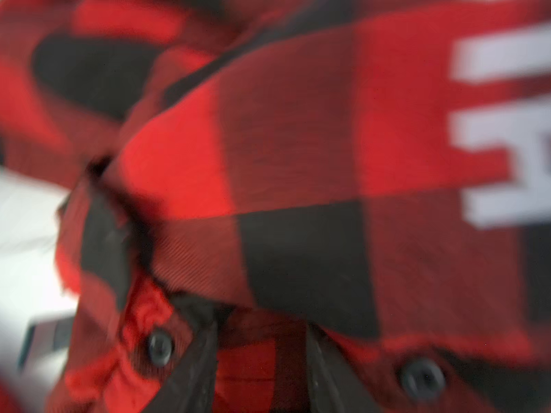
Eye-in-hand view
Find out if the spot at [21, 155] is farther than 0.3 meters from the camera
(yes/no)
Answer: no
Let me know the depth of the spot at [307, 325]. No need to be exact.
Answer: I'd estimate 0.09 meters.
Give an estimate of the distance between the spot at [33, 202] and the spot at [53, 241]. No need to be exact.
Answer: Roughly 0.03 meters.
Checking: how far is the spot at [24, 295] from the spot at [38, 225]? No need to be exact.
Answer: roughly 0.05 meters
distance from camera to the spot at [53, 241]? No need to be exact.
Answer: The spot at [53, 241] sits about 0.15 meters away.
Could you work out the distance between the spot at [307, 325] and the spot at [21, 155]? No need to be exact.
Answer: Best guess: 0.17 meters.
